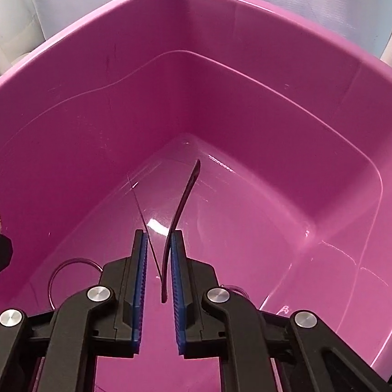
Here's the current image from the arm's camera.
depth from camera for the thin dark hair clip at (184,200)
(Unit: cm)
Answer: Its depth is about 30.0 centimetres.
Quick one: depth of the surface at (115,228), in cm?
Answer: Looks like 28.6 centimetres.
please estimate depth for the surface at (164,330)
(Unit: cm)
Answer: Maybe 24.7 centimetres.
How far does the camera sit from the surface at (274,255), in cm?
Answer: It's roughly 27.5 centimetres from the lens.
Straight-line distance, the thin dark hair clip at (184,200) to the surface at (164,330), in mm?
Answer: It comes to 137 millimetres.
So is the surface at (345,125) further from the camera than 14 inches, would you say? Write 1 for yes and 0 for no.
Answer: 0
